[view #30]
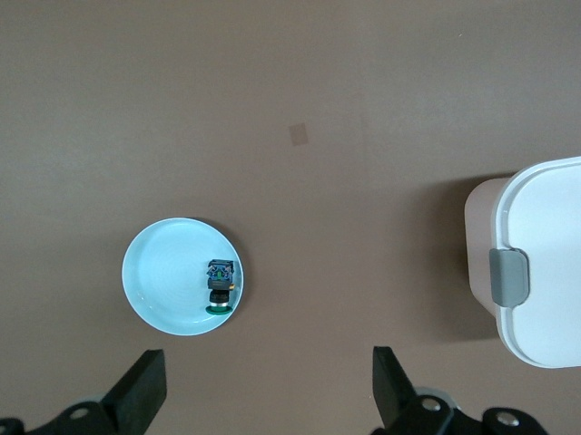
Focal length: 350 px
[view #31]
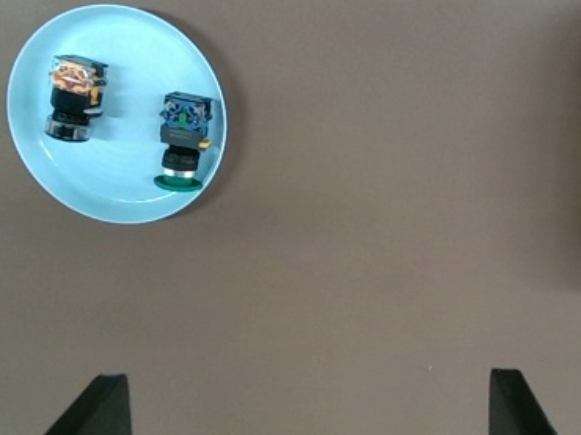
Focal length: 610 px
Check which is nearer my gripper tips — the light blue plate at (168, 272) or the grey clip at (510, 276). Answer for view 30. the grey clip
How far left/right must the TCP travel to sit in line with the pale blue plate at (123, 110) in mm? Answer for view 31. left: 186 millimetres
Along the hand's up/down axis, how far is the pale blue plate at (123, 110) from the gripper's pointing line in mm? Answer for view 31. up: 67 millimetres
